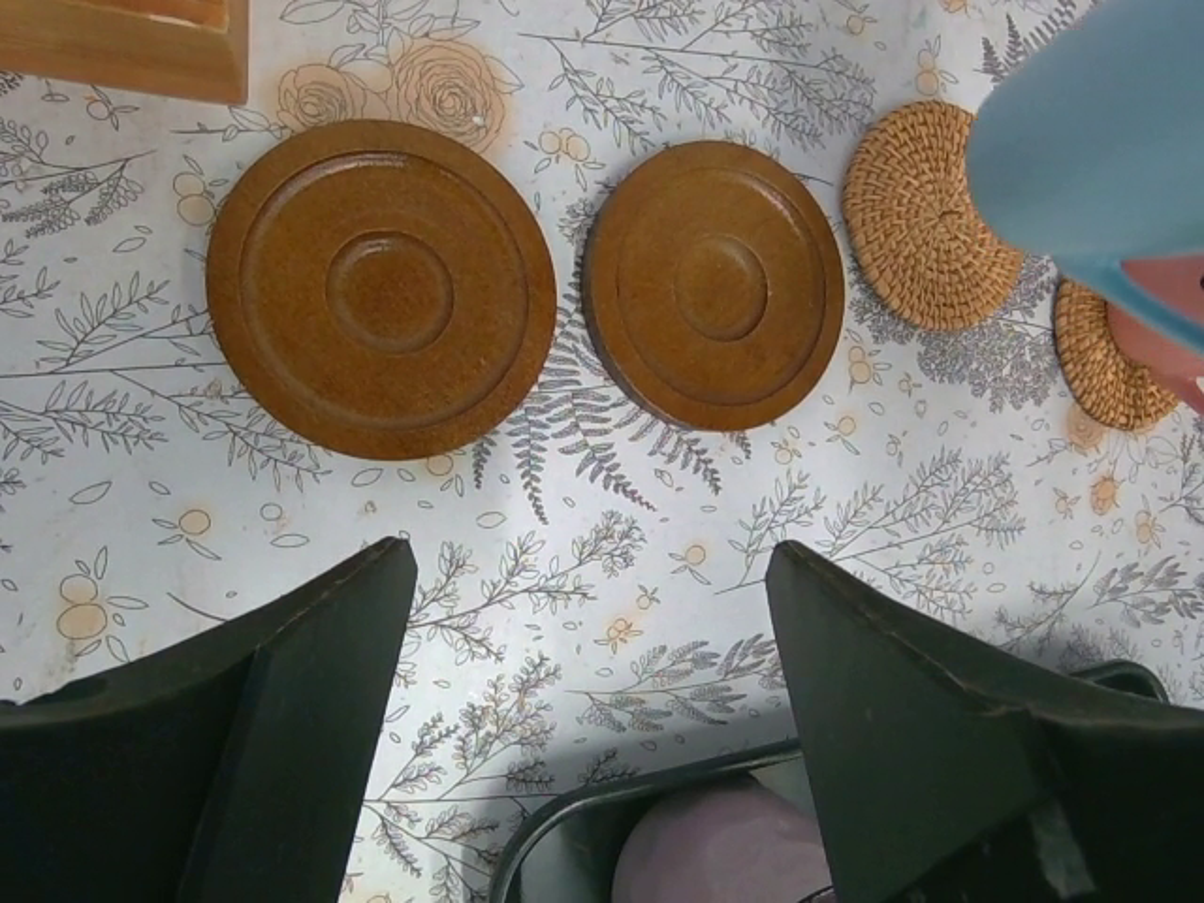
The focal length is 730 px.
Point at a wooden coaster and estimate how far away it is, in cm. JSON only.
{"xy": [382, 283], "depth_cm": 23.7}
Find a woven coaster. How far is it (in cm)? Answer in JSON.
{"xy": [926, 249], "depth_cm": 31.5}
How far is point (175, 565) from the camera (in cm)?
22.6
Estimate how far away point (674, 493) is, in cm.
28.5
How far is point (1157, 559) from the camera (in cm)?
38.5
